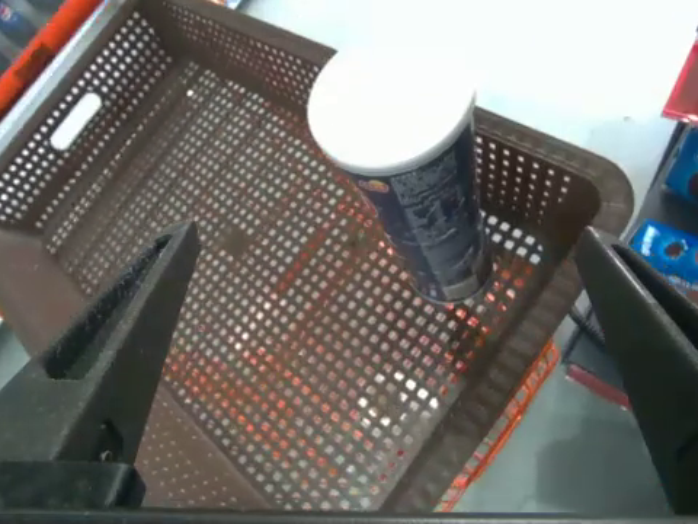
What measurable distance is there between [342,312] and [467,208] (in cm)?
19.6

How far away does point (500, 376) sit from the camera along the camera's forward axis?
0.276 meters

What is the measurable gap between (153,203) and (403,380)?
340mm

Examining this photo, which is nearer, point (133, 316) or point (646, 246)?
point (133, 316)

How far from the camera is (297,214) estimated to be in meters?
0.454

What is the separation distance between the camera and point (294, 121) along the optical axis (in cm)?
49.1

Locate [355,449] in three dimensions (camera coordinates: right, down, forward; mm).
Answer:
(5, 145, 364)

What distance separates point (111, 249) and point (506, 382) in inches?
17.34

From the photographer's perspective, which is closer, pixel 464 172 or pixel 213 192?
pixel 464 172

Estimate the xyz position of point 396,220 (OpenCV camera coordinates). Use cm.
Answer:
(2.3, -2.0, 22.6)

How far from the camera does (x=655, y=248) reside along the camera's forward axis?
519 millimetres

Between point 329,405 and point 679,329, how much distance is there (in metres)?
0.318

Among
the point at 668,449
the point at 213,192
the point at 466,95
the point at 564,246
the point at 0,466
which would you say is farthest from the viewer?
the point at 213,192

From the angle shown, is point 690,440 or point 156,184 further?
point 156,184

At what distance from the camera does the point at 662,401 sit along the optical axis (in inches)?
3.55

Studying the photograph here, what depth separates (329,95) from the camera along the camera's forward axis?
7.57 inches

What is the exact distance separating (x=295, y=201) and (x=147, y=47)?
0.942ft

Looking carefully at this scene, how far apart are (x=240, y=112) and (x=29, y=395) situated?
0.490 metres

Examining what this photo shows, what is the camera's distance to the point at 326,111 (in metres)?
0.191

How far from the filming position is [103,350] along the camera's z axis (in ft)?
0.268

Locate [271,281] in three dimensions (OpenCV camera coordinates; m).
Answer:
(-0.072, 0.018, 0.441)

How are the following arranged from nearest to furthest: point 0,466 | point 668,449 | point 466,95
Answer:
point 0,466 < point 668,449 < point 466,95

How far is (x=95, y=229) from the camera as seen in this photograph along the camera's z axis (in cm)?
53.9
